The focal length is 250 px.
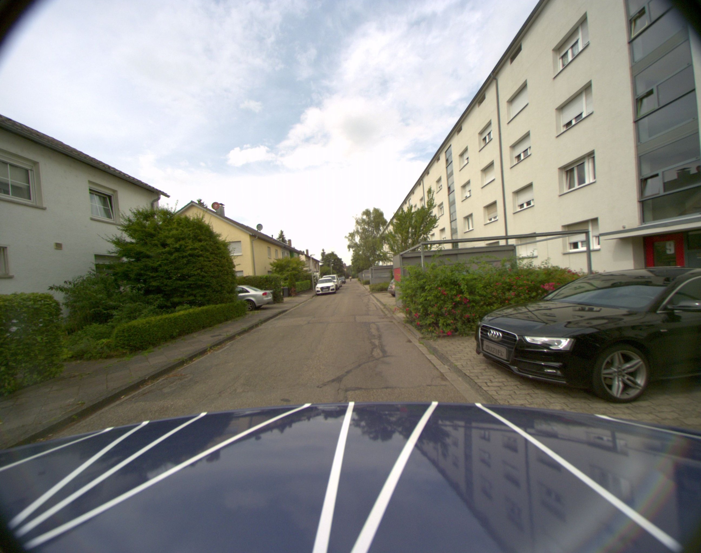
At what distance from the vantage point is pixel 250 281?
54.0 ft

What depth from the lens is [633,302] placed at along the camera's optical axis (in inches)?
159

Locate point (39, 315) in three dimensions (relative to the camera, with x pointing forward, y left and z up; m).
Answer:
(4.06, 5.16, -0.60)

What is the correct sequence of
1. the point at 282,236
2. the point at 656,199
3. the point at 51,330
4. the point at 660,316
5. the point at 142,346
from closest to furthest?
the point at 660,316, the point at 51,330, the point at 142,346, the point at 656,199, the point at 282,236

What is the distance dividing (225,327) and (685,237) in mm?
15626

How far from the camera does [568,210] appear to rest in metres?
11.4

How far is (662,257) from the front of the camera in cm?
896

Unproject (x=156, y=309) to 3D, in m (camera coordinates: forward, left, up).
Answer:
(8.20, 6.52, -1.00)

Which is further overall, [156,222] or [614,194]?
[614,194]

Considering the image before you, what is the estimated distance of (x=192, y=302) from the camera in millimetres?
8506

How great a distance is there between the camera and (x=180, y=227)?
28.6 feet

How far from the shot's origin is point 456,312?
6.32 m

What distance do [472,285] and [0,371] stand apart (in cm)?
832

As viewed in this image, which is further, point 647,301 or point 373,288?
point 373,288

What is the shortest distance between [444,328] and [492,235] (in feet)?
49.3

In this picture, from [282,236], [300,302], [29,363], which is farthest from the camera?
[282,236]

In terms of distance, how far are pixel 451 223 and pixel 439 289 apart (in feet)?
69.8

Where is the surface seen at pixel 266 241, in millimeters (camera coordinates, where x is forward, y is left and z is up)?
(25662, 8938, 3953)

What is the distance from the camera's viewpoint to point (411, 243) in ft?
71.6

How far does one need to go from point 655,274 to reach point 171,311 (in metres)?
17.4

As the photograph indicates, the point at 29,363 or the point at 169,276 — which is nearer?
the point at 29,363

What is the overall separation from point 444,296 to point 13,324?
766 cm

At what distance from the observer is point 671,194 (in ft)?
29.3
